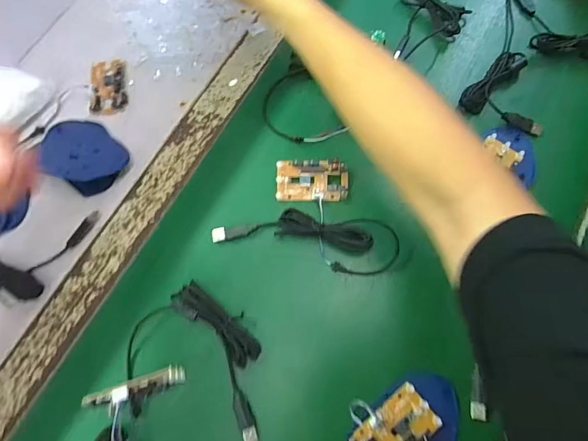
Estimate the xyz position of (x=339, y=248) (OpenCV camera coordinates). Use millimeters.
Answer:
(49, 30, 401)

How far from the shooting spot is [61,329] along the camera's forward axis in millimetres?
396

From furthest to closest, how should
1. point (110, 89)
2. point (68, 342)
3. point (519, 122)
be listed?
point (110, 89)
point (519, 122)
point (68, 342)

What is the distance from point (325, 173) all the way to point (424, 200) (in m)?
0.163

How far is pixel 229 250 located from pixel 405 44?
0.335 metres

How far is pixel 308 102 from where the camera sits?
469mm

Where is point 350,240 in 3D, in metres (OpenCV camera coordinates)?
(0.060, 0.021, 0.398)

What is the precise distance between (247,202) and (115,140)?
0.179 m

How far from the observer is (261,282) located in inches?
16.12

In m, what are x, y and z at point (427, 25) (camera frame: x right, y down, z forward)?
(0.175, -0.255, 0.489)

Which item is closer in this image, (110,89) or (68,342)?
(68,342)

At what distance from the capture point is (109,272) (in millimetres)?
412

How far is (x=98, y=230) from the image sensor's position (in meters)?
0.427

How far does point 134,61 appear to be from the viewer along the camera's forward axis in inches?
19.46

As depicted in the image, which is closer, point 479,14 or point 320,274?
point 320,274

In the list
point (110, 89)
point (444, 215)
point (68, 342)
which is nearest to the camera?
point (444, 215)

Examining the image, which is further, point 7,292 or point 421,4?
point 421,4

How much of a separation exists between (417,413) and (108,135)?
44.9 centimetres

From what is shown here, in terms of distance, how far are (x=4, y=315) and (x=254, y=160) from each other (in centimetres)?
30.2

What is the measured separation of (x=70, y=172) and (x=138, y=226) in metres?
0.092

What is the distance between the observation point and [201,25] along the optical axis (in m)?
0.503

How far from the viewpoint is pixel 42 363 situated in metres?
0.388

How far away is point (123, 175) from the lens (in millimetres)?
449
